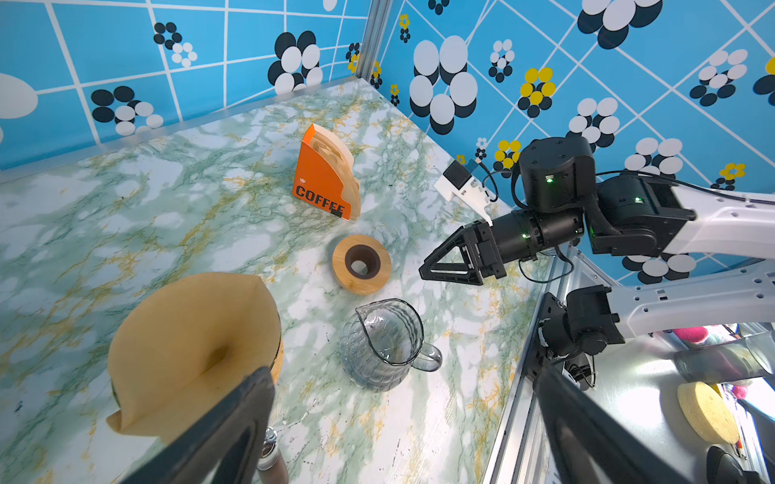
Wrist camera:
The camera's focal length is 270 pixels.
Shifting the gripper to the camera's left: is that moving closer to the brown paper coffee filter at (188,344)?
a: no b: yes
b

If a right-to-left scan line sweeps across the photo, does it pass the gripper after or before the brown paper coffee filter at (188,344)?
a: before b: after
a

